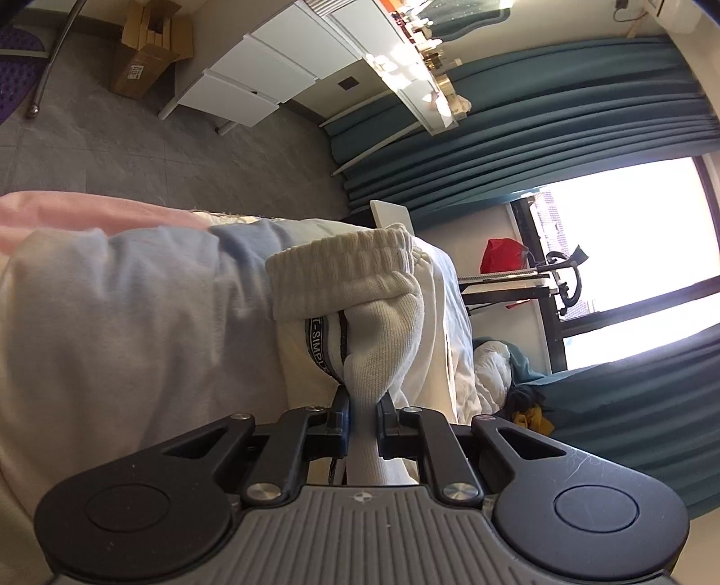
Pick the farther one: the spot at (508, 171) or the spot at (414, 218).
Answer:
the spot at (414, 218)
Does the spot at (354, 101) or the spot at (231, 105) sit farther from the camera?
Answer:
the spot at (354, 101)
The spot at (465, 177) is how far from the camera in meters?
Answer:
1.55 m
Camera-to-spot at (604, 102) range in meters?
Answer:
1.14 m
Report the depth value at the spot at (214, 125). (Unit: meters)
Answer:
1.04 m
